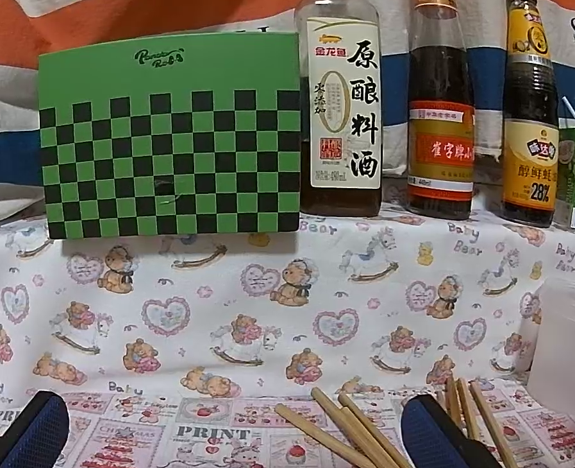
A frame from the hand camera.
Input: What's the distance from my viewpoint to the surface at (132,395)? Tell me briefly.
Output: Its depth is about 0.287 m.
Input: Tell me which of the surface at (162,273) and the surface at (436,390) is more distant from the lens. Tell me briefly.
Output: The surface at (436,390) is deeper.
Input: is the surface at (443,194) closer than 0.25 m to the camera
Output: No
